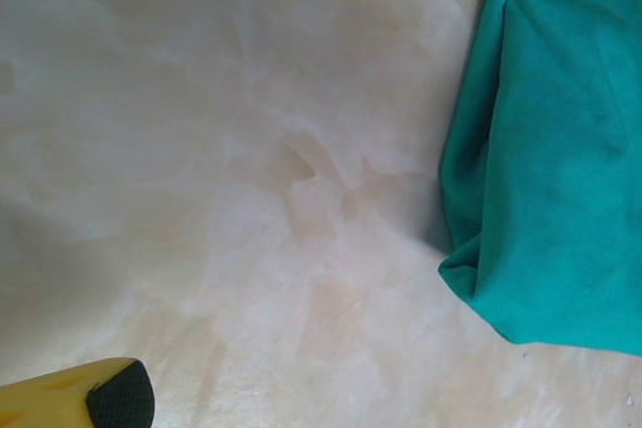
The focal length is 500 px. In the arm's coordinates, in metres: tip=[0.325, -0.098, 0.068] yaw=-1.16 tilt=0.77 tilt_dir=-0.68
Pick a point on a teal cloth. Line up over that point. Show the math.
Teal cloth: at (594, 122)
Where the gripper would land: (265, 310)
Error right in the picture ≈ 0.097 m
Error up in the picture ≈ 0.053 m
Picture right, in the arm's axes = (cos(yaw), sin(yaw)) = (cos(-1.16), sin(-1.16)) = (0.399, -0.917)
Picture up, in the arm's axes = (-sin(yaw), cos(yaw)) = (0.917, 0.399)
Move = error right * picture right + error up * picture up = 0.097 * (0.399, -0.917) + 0.053 * (0.917, 0.399) = (0.087, -0.068) m
Goal = tip + move = (0.325, -0.098) + (0.087, -0.068) = (0.412, -0.166) m
Distance to move = sqrt(0.087^2 + (-0.068)^2) = 0.110 m
Lined up before moving (within 0.02 m)? 0.110 >= 0.02, so no
